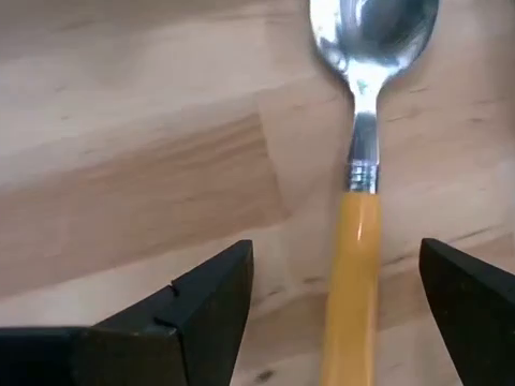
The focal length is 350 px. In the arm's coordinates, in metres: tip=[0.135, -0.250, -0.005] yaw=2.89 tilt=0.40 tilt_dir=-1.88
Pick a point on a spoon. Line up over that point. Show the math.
Spoon: pixel (357, 183)
Where the gripper would land: (340, 253)
Offset right in the picture ≈ 0.006 m
Offset up in the picture ≈ 0.022 m
Picture right, in the arm's axes = (cos(yaw), sin(yaw)) = (cos(2.89), sin(2.89)) = (-0.969, 0.249)
Picture up, in the arm's axes = (-sin(yaw), cos(yaw)) = (-0.249, -0.969)
Move = offset right * picture right + offset up * picture up = 0.006 * (-0.969, 0.249) + 0.022 * (-0.249, -0.969) = (-0.011, -0.020) m
Target = tip + move = (0.135, -0.250) + (-0.011, -0.020) = (0.124, -0.270) m
Distance to move = sqrt((-0.011)^2 + (-0.020)^2) = 0.023 m
Lined up before the move (within 0.02 m)? 0.023 >= 0.02, so no
